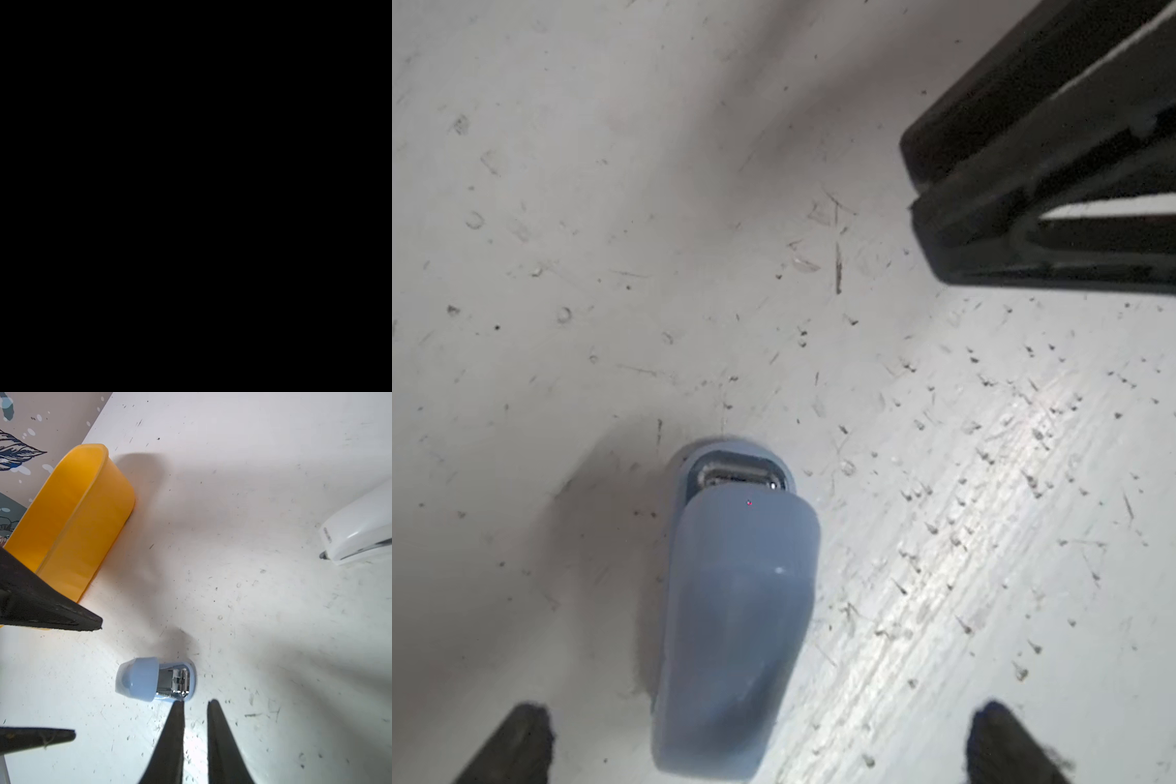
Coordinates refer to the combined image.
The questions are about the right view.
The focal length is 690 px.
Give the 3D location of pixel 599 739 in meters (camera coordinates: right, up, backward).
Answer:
(-0.041, -0.071, -0.159)

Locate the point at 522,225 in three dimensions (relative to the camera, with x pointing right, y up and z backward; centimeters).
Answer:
(-6.2, 3.7, -15.9)

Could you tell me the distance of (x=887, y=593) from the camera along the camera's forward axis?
0.570 feet

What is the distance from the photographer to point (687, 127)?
0.548ft

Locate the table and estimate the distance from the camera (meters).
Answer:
(1003,463), 0.181 meters

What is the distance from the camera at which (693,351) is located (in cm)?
16.6

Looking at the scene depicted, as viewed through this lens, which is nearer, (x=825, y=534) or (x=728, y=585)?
(x=728, y=585)

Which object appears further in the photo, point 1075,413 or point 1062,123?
point 1075,413

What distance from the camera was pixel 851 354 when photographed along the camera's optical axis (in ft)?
0.570

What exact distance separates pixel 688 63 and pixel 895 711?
0.509ft

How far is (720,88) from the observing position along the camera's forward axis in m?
0.169

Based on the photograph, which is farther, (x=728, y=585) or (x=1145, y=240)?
(x=728, y=585)

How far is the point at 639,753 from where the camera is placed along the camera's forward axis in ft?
0.528

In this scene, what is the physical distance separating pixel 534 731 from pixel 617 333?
0.090 metres

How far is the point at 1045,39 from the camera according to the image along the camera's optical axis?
0.302 feet

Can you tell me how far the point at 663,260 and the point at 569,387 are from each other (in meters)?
0.036

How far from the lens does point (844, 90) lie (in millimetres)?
175

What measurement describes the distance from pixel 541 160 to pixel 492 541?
0.083 m

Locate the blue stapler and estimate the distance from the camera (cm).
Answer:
[736,615], 12.2 cm
